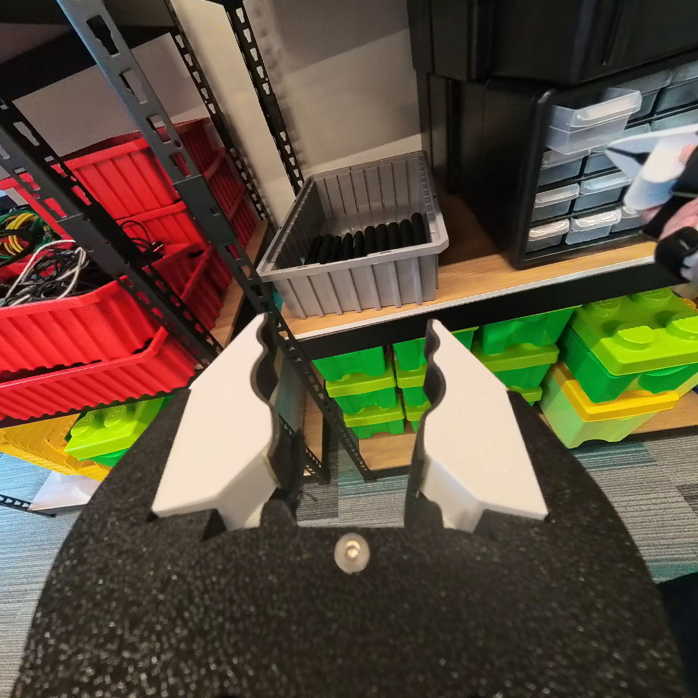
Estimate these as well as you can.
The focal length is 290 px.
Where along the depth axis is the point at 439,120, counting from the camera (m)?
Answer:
Around 0.626 m.
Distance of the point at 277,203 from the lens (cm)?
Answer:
Around 96.9 cm.
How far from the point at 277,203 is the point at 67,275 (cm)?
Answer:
65.5 cm or so.
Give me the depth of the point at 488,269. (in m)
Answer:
The point at 488,269 sits about 0.466 m away.
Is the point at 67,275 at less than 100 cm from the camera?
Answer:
Yep
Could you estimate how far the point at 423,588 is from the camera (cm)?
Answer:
Its depth is about 4.5 cm.
